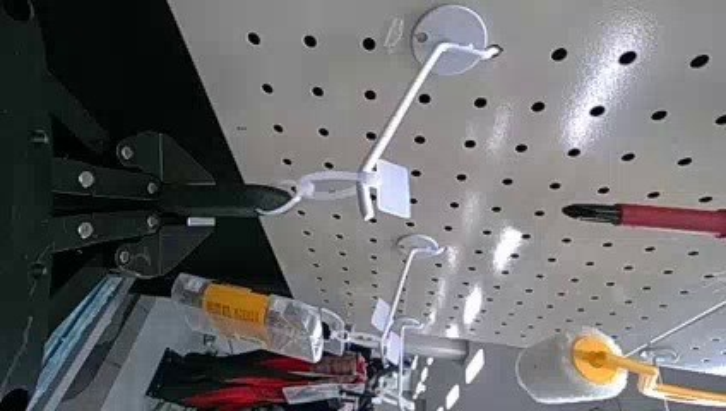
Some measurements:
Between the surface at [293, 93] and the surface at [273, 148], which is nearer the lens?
Pretty sure it's the surface at [293, 93].
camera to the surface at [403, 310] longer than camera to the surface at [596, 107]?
yes
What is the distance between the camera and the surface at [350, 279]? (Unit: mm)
Roughly 386 millimetres.
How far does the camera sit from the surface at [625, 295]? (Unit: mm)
Estimated at 326 millimetres.
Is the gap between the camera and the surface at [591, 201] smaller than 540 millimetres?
yes
